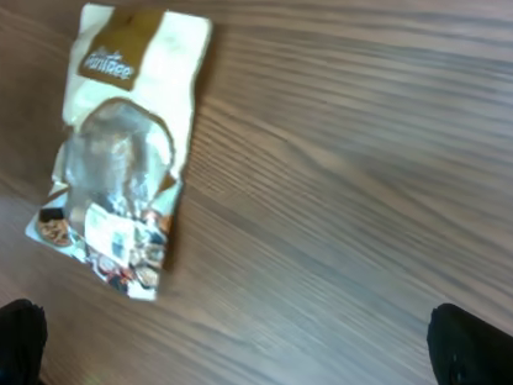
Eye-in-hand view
Operator: Is the gap between the fingertips and the pouch at (126, 141) smaller than 40 centimetres? True or false?
Robot: True
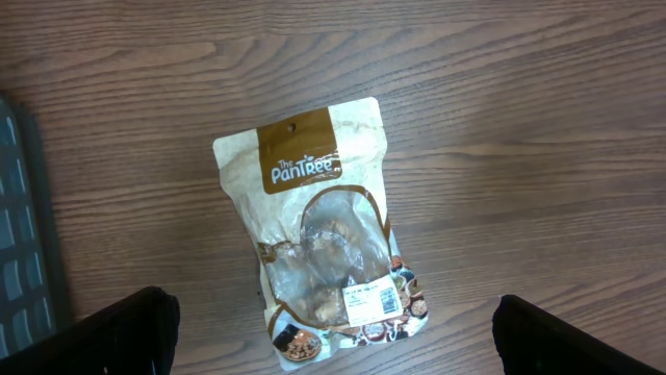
Operator: Is the gap between the fingertips and the white barcode label at (374, 303) smaller than 10 centimetres? True or false?
Robot: False
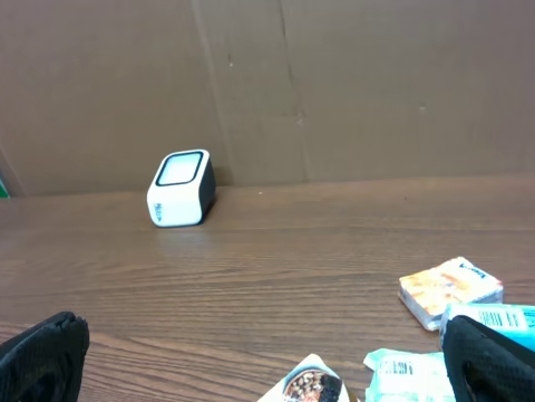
Operator: Is the gap between the fingertips and the orange box at (453, 292) smaller than 50 centimetres? True or false?
Robot: True
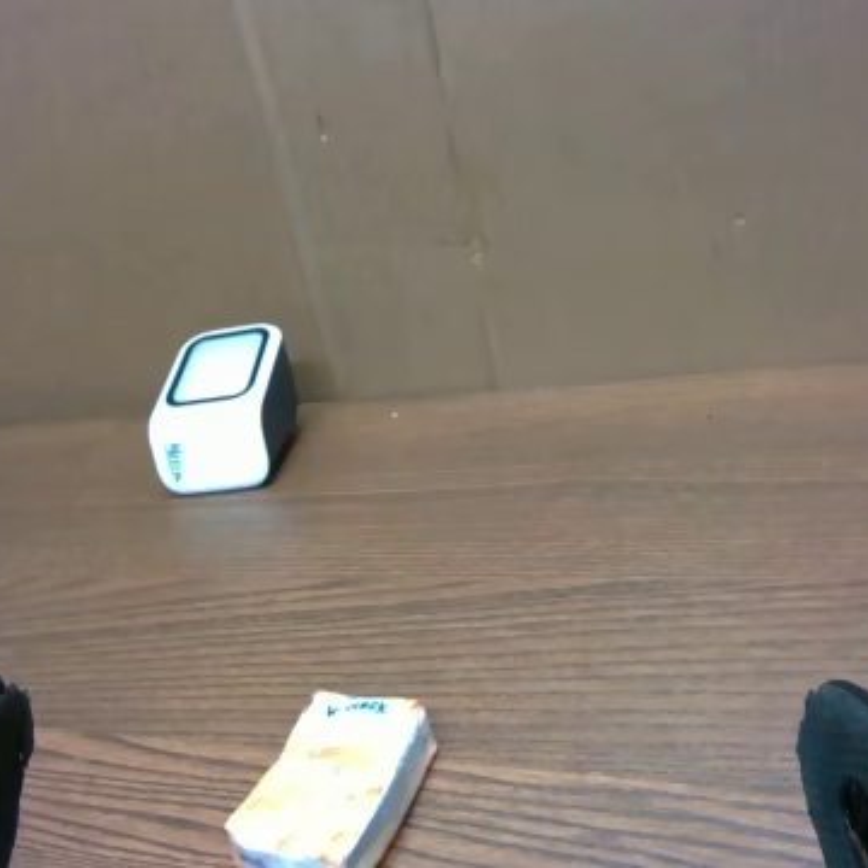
Operator: Is the gap between the fingertips and the packet at (333, 777) smaller than 50 centimetres? True or false?
Robot: True
